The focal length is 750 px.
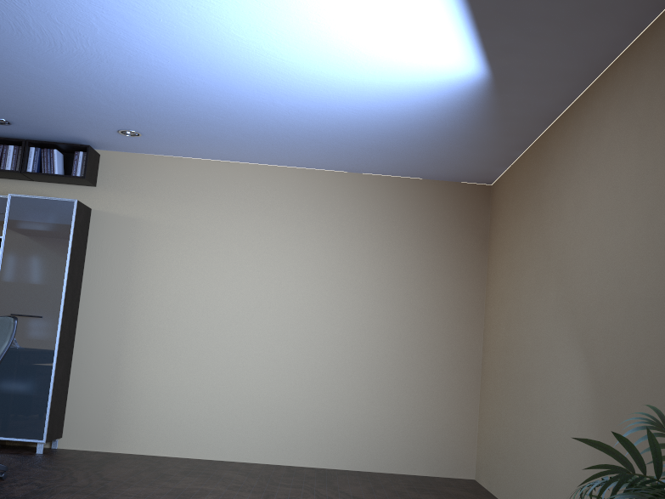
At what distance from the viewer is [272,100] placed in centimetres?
587

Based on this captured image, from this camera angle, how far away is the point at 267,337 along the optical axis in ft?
25.1

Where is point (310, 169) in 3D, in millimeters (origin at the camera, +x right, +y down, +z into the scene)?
(-229, -834, 7898)

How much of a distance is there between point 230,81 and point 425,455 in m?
4.18

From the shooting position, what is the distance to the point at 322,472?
7.22 metres

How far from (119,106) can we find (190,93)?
855mm

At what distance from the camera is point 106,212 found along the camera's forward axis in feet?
25.6

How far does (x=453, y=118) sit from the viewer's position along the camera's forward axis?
19.4 feet

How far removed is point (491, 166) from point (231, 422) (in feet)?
11.8

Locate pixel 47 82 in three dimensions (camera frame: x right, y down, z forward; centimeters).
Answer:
(-220, -129, 592)

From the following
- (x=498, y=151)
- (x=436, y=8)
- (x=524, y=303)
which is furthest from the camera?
(x=498, y=151)

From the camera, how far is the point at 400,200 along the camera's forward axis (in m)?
7.87

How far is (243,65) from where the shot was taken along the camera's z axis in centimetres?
521

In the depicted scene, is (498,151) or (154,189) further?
(154,189)

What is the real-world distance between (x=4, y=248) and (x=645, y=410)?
595 centimetres

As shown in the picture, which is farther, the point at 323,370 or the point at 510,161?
the point at 323,370

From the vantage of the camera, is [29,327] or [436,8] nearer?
[436,8]

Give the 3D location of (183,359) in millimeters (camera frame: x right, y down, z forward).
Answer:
(-1499, 1101, 7608)

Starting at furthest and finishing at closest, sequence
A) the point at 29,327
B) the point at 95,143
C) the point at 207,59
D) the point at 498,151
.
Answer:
the point at 95,143 → the point at 29,327 → the point at 498,151 → the point at 207,59

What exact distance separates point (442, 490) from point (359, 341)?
67.0 inches

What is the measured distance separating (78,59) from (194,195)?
2.62 m

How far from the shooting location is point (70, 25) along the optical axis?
4.80 metres

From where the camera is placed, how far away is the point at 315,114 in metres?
6.10
